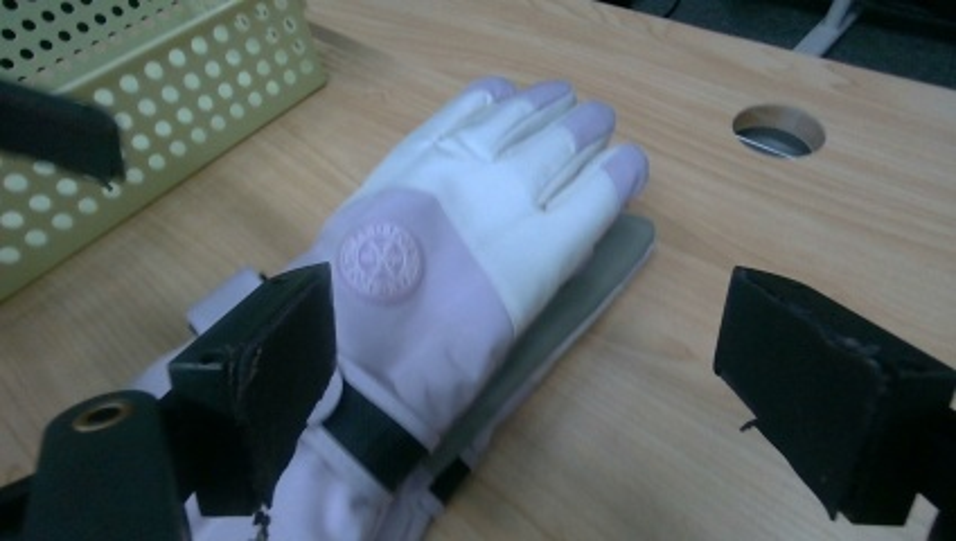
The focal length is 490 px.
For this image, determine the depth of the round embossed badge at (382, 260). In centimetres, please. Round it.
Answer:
Looks like 17cm.
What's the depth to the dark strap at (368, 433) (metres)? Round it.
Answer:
The camera is 0.14m from the dark strap at (368, 433).
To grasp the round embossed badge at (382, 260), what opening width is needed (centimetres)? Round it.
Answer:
Approximately 3cm.
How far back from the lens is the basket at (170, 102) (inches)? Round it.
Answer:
It's roughly 11in from the lens.
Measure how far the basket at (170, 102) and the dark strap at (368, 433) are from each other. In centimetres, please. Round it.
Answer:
I get 26cm.
